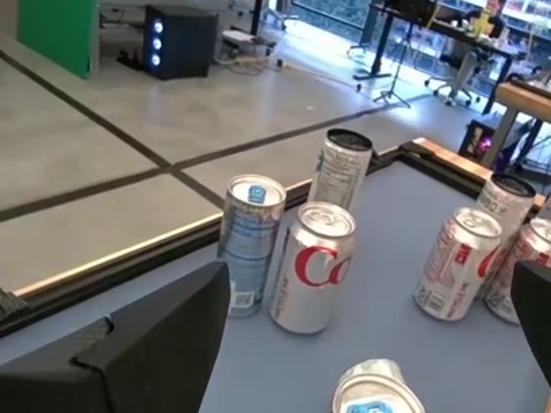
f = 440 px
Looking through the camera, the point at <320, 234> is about 0.386 metres away.
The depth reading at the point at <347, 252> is 0.395 metres.
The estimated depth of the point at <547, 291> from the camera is 0.085 metres.
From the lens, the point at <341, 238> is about 0.389 metres away.
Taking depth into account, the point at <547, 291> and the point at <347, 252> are 0.312 metres apart.
